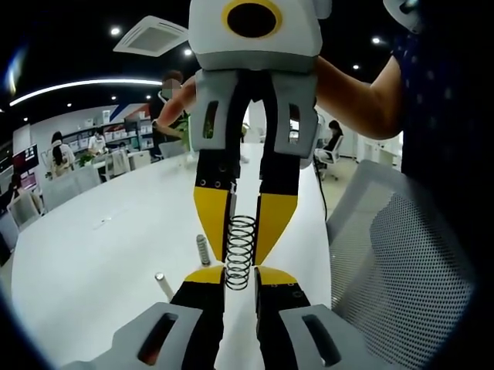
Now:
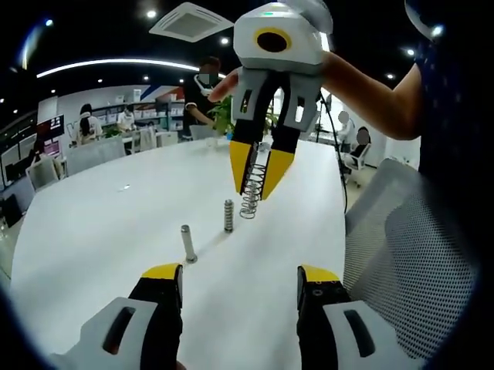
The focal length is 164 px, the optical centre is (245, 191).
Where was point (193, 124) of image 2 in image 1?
[162, 142]
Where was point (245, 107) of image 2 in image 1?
moved
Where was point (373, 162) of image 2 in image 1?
[347, 152]
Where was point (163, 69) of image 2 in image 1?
[129, 87]
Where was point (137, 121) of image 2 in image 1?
[108, 143]
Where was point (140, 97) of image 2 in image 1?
[110, 118]
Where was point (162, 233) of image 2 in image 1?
[142, 273]
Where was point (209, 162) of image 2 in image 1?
[181, 183]
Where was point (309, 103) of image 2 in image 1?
moved
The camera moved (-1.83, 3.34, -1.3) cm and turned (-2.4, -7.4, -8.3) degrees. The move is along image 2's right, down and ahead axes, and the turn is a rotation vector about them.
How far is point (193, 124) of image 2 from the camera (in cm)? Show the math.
Match in image 1: (162, 142)
Lens distortion: too large to triangulate
Depth ≈ 137.3 cm
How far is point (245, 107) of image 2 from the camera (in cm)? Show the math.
Match in image 1: it moved, so can't triangulate
Depth ≈ 14.1 cm
